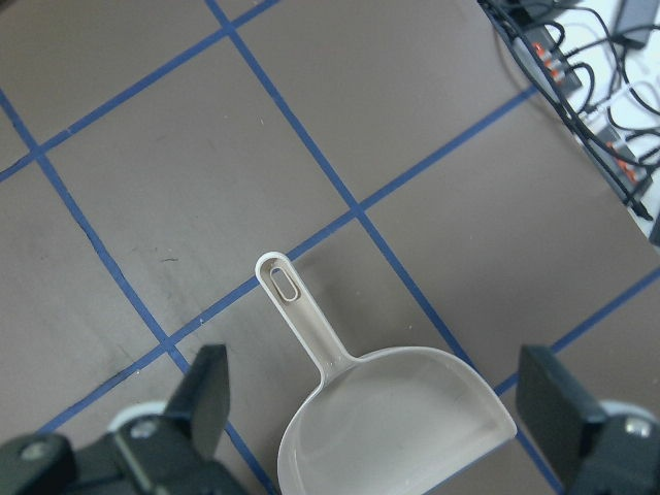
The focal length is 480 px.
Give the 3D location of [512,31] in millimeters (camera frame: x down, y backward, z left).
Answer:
(-239, -532, -198)

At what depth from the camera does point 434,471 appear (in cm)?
47.1

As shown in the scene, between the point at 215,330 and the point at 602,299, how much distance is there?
402 mm

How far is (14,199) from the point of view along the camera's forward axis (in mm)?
490

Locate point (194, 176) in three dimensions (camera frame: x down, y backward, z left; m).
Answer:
(-0.072, -0.499, 0.147)

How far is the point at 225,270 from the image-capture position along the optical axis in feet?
1.607

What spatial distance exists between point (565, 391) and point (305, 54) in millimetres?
486

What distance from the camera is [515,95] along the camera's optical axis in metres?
0.524

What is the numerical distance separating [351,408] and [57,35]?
51.1 cm

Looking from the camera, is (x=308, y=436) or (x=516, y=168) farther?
(x=516, y=168)

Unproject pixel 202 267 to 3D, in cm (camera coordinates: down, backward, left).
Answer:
(2.3, -48.9, 13.5)

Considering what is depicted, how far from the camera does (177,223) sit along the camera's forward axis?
49.2cm

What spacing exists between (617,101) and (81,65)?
0.591 metres

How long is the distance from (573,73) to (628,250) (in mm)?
204

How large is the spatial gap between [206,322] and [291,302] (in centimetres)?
8.7

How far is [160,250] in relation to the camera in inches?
19.22

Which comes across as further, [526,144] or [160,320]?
[526,144]

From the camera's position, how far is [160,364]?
476 mm

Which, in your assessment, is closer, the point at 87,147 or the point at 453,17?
the point at 87,147

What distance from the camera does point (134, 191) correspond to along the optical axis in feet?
1.622

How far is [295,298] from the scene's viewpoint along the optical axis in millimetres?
482
